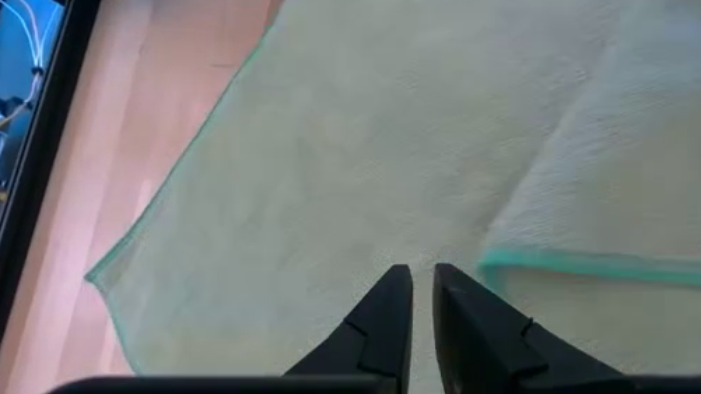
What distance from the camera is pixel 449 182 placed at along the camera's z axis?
0.175 metres

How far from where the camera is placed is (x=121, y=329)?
0.276 meters

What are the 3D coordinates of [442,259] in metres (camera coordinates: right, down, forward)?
(0.035, 0.023, 0.167)

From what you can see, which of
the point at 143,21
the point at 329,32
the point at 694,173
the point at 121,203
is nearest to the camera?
the point at 694,173

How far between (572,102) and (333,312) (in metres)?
0.123

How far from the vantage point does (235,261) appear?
23.4 cm

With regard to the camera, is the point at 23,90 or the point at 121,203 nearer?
the point at 121,203

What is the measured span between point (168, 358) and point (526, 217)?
0.649 feet

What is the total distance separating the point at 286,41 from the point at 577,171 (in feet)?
0.585

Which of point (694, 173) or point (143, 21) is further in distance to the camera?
point (143, 21)

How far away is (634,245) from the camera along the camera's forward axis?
131mm

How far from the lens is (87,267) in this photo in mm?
320

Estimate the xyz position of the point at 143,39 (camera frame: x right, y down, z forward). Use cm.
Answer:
(-16.2, -12.4, 37.0)

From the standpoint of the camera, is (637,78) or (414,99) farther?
(414,99)

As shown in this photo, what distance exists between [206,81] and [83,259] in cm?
15.4

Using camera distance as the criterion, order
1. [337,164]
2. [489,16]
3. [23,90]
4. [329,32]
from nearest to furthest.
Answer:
[489,16] < [337,164] < [329,32] < [23,90]

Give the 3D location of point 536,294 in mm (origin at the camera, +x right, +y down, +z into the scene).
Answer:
(61, 32, 144)

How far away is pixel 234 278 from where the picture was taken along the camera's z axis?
0.231 m

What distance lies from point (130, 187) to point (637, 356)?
305mm

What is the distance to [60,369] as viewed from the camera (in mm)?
303

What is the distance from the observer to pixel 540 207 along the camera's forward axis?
0.151m

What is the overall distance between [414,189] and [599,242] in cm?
7.2

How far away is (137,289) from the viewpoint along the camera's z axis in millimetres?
277
